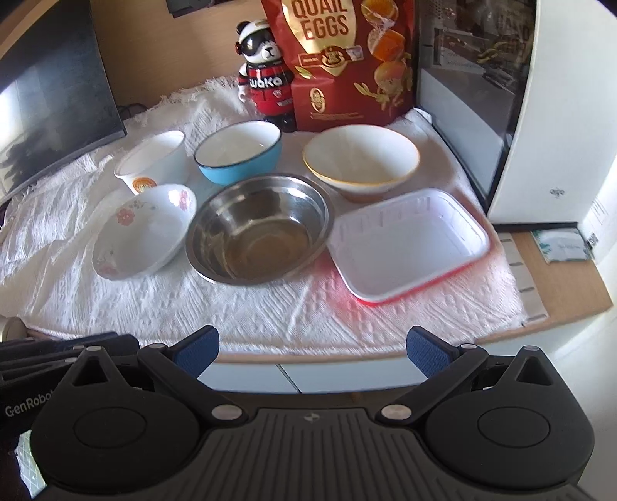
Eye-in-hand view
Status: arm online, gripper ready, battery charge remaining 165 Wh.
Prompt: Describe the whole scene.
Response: Several bowls and dishes, including a shiny metal one, sit on a white cloth covering a surface. Behind them are a small figurine dressed in red and a large red bag, with a dark screen on the left and a dark-fronted appliance or cabinet on the right. A black gripper with blue-tipped fingers reaches in from the bottom.

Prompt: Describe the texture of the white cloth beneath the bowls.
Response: Wrinkled and quilted-looking.

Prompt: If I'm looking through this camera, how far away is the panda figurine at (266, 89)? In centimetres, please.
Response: about 45.8 cm

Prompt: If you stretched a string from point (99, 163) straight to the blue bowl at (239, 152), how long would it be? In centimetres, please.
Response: about 37.3 cm

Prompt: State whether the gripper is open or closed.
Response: It is open.

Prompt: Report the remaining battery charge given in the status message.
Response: The remaining battery charge is 165 Wh.

